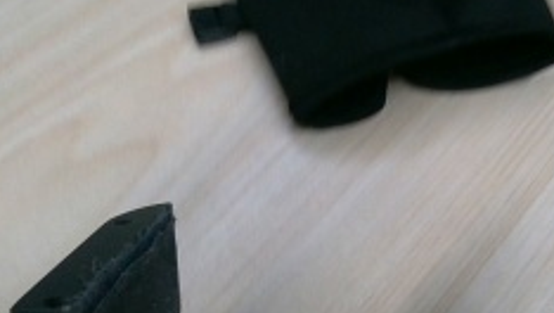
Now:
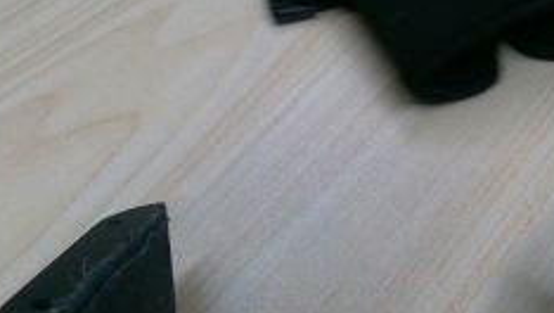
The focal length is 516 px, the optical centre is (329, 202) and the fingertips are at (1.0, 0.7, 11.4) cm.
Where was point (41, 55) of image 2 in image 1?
[68, 81]
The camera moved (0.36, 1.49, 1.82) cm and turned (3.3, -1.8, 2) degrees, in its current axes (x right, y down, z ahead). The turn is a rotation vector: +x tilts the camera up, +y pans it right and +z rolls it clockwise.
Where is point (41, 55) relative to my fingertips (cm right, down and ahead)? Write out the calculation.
Match in image 1: (68, 81)
Lens distortion: small
Corrected for the turn = (68, 81) rotated by (-3.3, 1.8, -2) degrees = (87, 122)
Disparity in y = 122 − 55 = 67 px
Pixels from centre = 122 − 202 = -80 px
Depth = (focal length × move down − pixels from centre × move ahead) ÷ disparity = (516 × 1.49 − (-80) × 1.82) ÷ 67 = (768.84 − (-145.6)) ÷ 67 = 914.44 ÷ 67 = 13.6 cm
Right of the camera = (x − centre x) × depth ÷ focal length = (41 − 329) × 13.6 ÷ 516 = -7.6 cm
Down from the camera = (y − centre y) × depth ÷ focal length = (55 − 202) × 13.6 ÷ 516 = -3.9 cm
From the fingertips = (right, down, depth) − fingertips = (-7.6, -3.9, 13.6) − (1.0, 0.7, 11.4) = (-8.6, -4.6, 2.2) cm
Between the fingers? no
